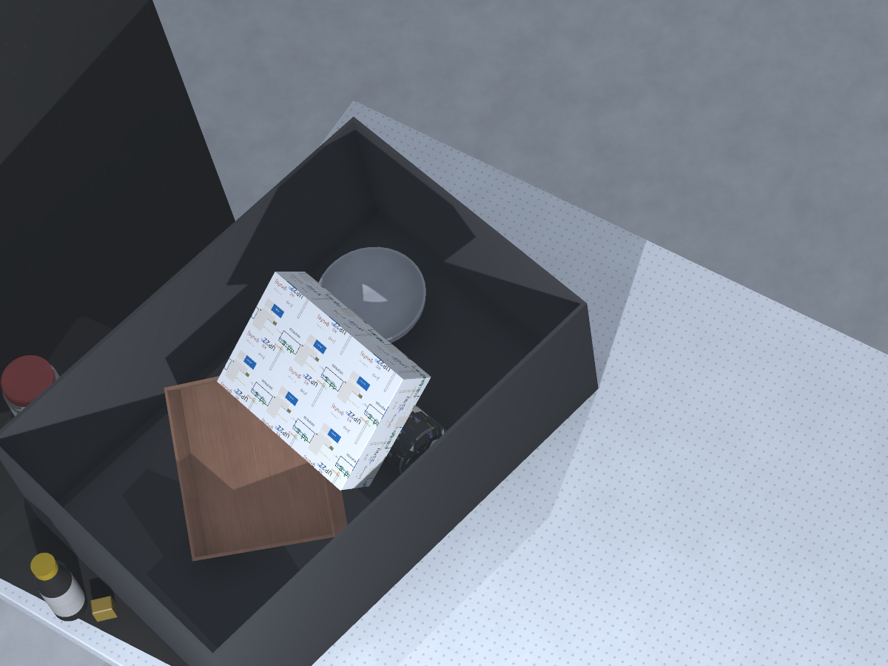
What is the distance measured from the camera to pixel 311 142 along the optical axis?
4.084 m

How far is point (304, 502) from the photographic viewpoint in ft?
9.339

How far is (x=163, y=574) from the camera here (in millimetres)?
2913

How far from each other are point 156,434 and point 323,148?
0.425 metres

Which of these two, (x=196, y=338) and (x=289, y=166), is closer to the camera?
(x=196, y=338)

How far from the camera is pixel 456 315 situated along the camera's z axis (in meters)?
3.039

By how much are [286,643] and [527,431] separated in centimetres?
39.6

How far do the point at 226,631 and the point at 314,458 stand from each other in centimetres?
28.0

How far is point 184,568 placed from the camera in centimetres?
291.4

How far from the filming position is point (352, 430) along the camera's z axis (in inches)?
106.40

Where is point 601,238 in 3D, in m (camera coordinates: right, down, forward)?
(0.205, -0.122, 3.072)

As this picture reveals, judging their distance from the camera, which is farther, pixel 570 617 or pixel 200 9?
pixel 200 9

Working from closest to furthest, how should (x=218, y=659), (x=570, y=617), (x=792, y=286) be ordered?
(x=218, y=659)
(x=570, y=617)
(x=792, y=286)

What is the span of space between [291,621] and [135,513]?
339 mm

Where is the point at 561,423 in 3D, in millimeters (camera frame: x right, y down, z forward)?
(146, 113, 2949)

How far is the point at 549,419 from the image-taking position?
114.62 inches

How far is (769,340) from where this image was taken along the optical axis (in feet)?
9.755

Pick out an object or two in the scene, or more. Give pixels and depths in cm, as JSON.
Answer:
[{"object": "box", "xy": [323, 379], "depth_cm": 272.4}, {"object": "bottle", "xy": [58, 587], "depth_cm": 282.2}]
